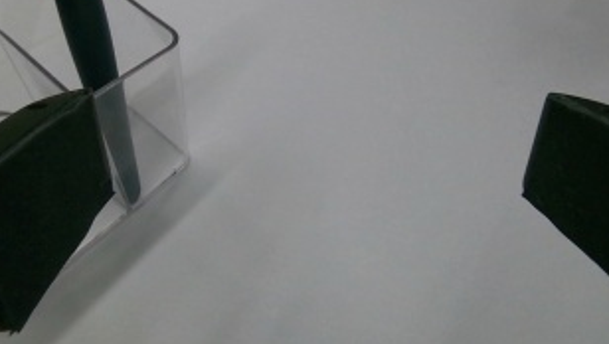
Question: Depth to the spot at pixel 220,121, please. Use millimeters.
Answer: roughly 245 millimeters

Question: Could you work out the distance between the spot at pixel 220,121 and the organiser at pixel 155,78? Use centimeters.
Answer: roughly 8.9 centimeters

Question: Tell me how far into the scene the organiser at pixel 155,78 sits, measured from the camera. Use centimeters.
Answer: roughly 15.6 centimeters

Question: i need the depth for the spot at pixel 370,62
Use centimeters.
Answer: roughly 28.8 centimeters

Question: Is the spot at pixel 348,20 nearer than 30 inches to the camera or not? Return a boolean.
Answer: true

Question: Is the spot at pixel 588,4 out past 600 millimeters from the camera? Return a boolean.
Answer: false

